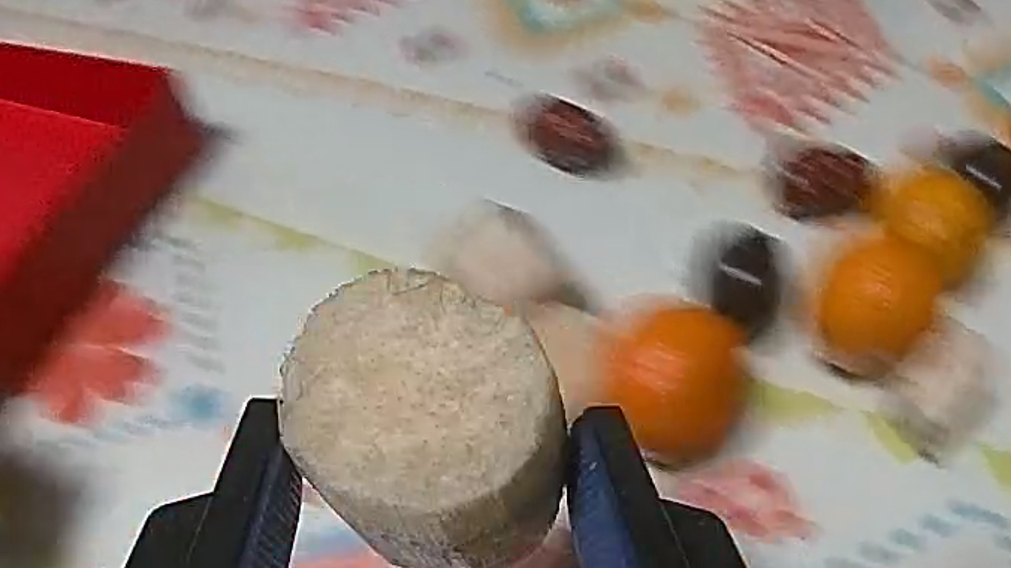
Which direction, left or right, must x grow across the image so that the pale round chunk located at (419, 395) gets a larger x than the orange located at (676, 360)?
Left

Switching this landscape shot to portrait by rotating it 90 degrees to the left, is the orange located at (676, 360) below or above the pale round chunk?
Above

Flicking between left and right images of a stereo camera here, which would appear to jump more: the orange located at (676, 360) or the pale round chunk?
The pale round chunk

First claim: the orange located at (676, 360) is not nearer the camera than the pale round chunk. Second claim: the pale round chunk is not nearer the camera than the orange located at (676, 360). Which is accurate, the second claim or the first claim?
The first claim

